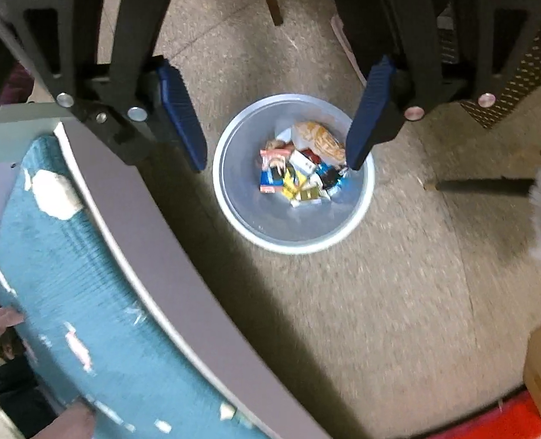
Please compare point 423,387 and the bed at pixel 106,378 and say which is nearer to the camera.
The bed at pixel 106,378
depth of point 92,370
~42.4 cm
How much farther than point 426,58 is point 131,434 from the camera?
~48.5 cm
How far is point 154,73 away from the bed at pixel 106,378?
~61.4 cm
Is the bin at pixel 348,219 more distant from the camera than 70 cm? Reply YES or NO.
NO
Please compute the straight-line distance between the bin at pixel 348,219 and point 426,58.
~36.4 cm
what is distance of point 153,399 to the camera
~38.8 cm
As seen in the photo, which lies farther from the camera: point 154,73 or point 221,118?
Point 221,118
